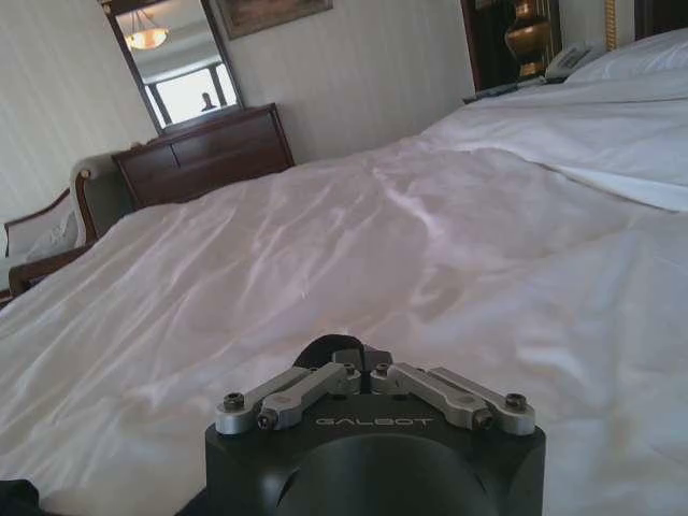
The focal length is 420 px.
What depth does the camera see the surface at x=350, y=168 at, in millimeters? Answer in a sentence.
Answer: The surface at x=350, y=168 lies at roughly 1252 mm from the camera.
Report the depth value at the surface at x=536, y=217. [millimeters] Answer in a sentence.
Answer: The camera is separated from the surface at x=536, y=217 by 514 mm.
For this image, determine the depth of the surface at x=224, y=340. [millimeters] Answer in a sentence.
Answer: The distance between the lens and the surface at x=224, y=340 is 463 mm.
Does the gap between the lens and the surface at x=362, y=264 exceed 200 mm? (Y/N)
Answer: Y
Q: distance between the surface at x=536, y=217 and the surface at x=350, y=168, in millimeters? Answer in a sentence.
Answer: A straight line from the surface at x=536, y=217 to the surface at x=350, y=168 would be 799 mm long.
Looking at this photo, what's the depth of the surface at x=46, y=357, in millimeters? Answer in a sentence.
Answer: The distance from the camera to the surface at x=46, y=357 is 560 mm.
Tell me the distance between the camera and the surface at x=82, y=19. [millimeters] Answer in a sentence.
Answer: The range from the camera to the surface at x=82, y=19 is 2887 mm.
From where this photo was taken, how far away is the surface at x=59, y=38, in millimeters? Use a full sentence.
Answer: The distance from the camera to the surface at x=59, y=38 comes out to 2906 mm.
